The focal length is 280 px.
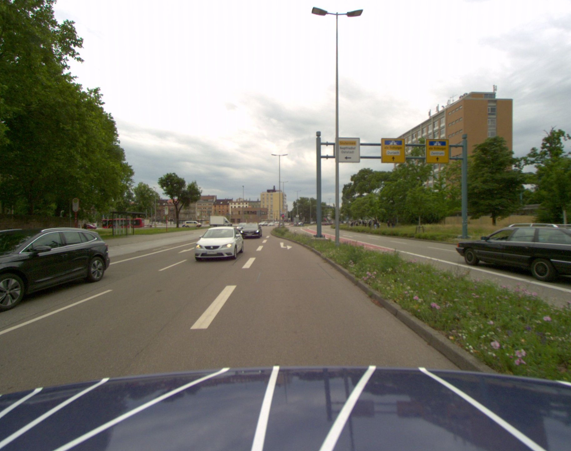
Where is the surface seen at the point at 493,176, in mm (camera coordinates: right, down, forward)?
(23601, -5548, 33221)

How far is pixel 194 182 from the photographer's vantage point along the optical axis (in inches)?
2254

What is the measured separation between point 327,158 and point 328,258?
10.5 meters

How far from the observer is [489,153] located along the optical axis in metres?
33.6

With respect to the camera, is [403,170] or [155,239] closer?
[155,239]

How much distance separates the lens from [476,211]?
35629 millimetres

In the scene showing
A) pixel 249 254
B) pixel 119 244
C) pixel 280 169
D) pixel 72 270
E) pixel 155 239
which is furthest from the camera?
pixel 280 169

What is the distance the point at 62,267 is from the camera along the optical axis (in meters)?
6.80

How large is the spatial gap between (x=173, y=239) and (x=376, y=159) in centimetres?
2075

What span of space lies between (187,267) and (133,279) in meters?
2.31

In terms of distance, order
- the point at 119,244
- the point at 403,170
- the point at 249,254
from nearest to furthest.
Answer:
the point at 249,254 < the point at 119,244 < the point at 403,170

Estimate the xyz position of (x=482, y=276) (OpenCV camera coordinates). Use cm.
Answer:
(579, 151, 860)

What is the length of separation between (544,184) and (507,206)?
22.1 metres

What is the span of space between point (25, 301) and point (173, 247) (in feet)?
48.8

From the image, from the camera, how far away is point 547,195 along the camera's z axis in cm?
1442

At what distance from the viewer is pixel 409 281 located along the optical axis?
19.9 feet

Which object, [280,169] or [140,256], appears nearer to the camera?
[140,256]

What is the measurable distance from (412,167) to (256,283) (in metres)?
49.8

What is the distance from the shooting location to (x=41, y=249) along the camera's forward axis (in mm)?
6730

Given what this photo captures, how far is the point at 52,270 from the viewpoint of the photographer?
255 inches

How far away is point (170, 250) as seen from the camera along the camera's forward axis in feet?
60.1

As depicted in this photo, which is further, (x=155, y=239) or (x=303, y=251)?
(x=155, y=239)

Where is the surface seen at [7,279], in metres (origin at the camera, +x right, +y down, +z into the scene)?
(-5.77, 1.11, 5.71)
